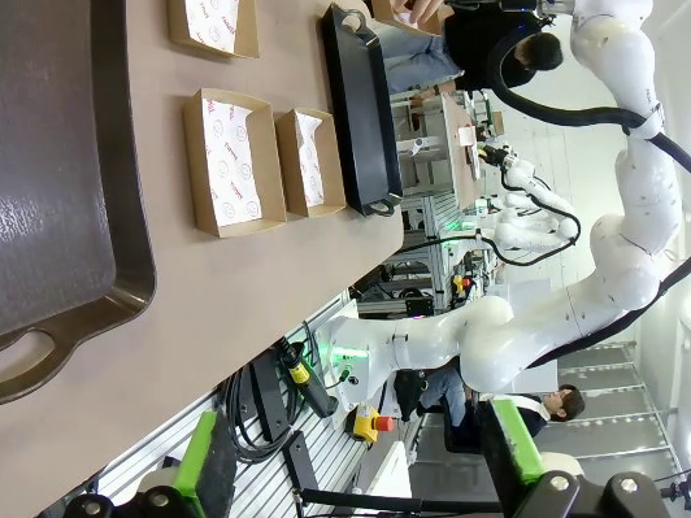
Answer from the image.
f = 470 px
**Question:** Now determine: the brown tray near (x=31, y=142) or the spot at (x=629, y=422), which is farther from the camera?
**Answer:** spot at (x=629, y=422)

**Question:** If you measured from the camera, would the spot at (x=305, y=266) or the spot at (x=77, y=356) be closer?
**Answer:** spot at (x=77, y=356)

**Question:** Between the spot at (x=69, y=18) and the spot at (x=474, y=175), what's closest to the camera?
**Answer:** spot at (x=69, y=18)

